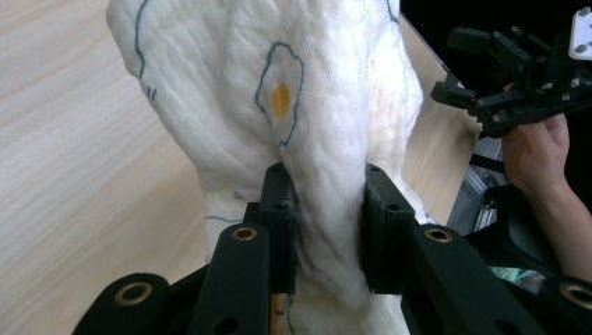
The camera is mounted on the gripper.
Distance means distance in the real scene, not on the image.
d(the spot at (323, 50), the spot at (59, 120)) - 20.2 cm.
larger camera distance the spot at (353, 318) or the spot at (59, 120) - The spot at (59, 120).
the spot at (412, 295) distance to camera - 7.4 cm.
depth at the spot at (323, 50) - 7.9 cm.
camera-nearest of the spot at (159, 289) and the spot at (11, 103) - The spot at (159, 289).
